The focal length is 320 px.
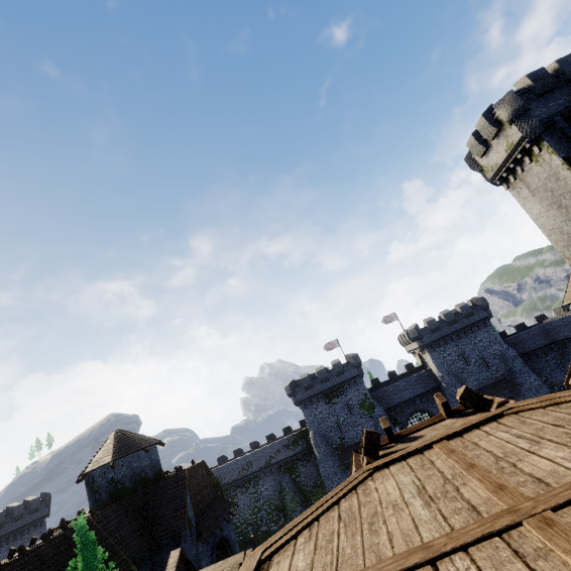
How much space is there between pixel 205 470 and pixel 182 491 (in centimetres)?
363

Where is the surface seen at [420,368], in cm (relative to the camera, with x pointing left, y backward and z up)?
(-2139, -5188, -1319)

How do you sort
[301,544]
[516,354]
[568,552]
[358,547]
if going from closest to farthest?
[568,552]
[358,547]
[301,544]
[516,354]

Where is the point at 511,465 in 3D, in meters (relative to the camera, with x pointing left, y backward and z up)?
(-2.56, -3.73, -2.03)

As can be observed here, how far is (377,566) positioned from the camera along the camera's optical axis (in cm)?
292

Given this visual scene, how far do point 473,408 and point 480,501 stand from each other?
3.18 meters

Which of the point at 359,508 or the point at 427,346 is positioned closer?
the point at 359,508

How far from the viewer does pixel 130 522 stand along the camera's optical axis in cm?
2267

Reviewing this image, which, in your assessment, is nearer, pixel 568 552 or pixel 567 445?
pixel 568 552

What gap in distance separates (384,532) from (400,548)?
1.43 ft

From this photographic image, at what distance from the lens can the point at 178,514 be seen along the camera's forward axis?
22996 mm

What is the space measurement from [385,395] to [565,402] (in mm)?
47360

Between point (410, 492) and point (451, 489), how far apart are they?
58 cm

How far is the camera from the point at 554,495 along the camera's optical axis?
9.12 ft

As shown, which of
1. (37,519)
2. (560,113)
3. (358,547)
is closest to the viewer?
(358,547)

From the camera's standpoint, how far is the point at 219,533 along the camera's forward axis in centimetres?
2551

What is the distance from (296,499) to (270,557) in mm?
49907

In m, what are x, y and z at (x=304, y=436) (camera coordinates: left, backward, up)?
(-2.76, -48.92, -22.42)

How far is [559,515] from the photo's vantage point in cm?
260

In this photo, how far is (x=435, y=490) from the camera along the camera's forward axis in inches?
154

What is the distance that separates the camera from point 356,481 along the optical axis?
17.3 feet

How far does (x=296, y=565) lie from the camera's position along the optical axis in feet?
12.0

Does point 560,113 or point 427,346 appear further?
point 427,346
